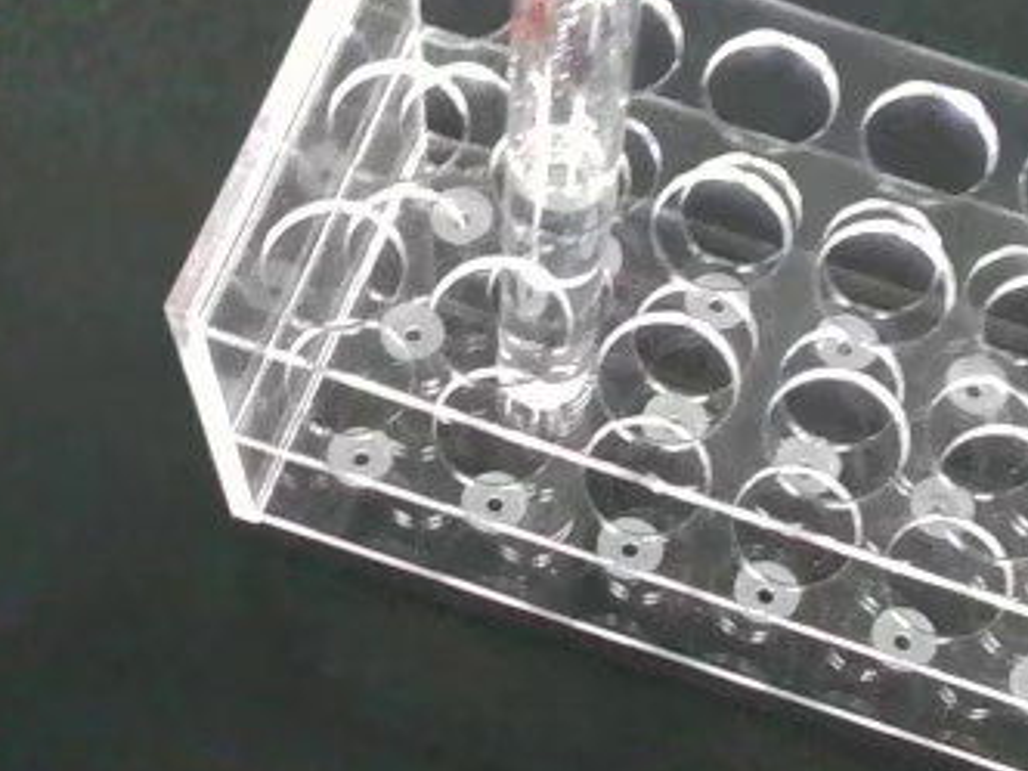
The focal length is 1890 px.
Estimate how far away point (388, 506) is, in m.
0.315
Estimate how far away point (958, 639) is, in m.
0.312
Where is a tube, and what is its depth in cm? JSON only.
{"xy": [565, 137], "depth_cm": 25.0}
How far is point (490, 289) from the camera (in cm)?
29.3
